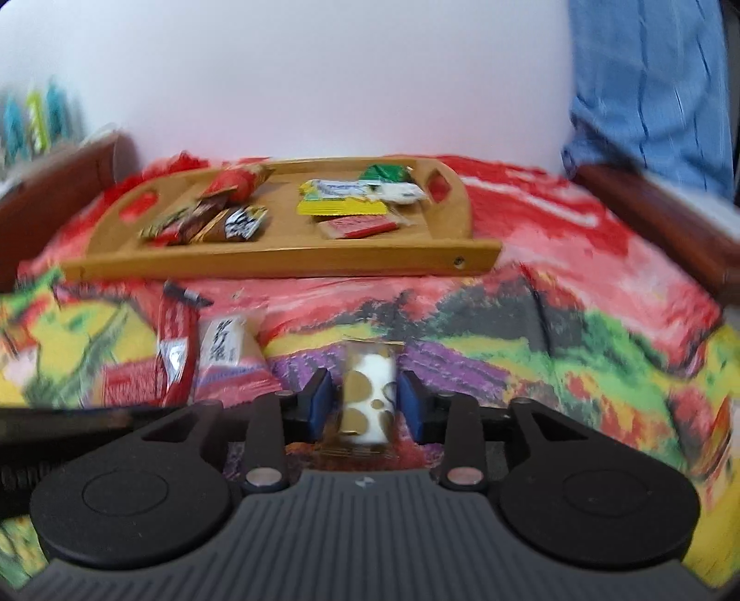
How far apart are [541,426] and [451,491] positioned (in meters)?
0.040

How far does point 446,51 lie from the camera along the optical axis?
1.625 ft

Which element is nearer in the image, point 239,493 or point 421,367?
point 239,493

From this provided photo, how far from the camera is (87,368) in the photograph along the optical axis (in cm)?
17.2

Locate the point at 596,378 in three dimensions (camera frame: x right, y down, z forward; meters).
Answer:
(0.134, 0.049, 0.165)

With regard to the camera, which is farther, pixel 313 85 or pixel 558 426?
pixel 313 85

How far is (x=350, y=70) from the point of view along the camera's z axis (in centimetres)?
52.9

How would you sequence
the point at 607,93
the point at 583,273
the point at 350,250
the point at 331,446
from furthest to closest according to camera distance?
1. the point at 607,93
2. the point at 583,273
3. the point at 350,250
4. the point at 331,446

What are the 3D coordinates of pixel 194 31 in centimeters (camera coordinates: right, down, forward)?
(-33.8, -51.7, 46.7)

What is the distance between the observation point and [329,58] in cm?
51.6

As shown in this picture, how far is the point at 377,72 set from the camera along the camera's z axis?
0.531 metres

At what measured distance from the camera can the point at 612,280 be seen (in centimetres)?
24.6

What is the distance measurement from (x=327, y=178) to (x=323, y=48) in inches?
12.34

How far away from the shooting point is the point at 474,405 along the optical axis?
0.088m

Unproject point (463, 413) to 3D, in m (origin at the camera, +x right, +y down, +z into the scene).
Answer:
(0.026, 0.031, 0.084)

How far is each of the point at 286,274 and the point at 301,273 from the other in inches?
0.44

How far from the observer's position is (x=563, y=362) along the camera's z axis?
0.175 meters

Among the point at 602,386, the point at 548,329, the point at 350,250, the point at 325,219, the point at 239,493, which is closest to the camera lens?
the point at 239,493

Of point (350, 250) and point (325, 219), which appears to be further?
point (325, 219)

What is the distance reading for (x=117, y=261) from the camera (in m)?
0.228

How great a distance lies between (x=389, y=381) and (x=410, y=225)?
178mm

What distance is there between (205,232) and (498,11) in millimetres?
616

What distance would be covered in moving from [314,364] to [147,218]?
0.298 metres
